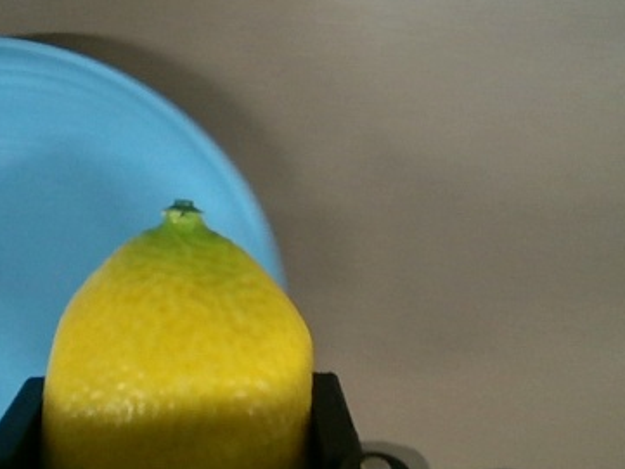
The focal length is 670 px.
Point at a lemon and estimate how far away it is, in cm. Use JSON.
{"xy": [173, 431], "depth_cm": 11.9}
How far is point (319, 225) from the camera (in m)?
0.251
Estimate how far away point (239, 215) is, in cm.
22.8
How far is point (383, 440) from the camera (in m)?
0.276
